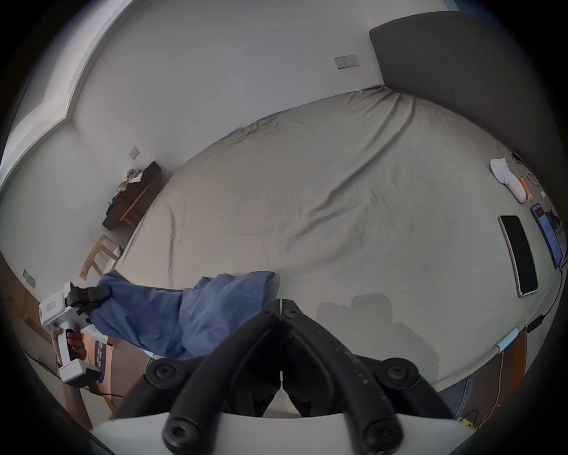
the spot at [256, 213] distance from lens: 39 cm
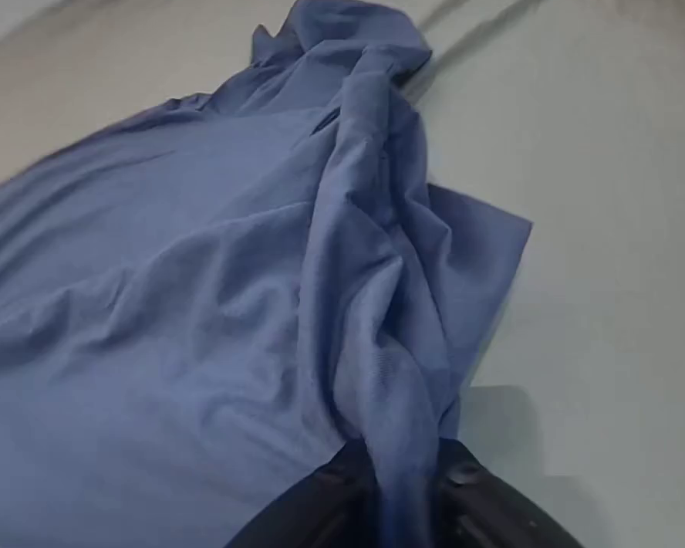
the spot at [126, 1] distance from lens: 73 cm
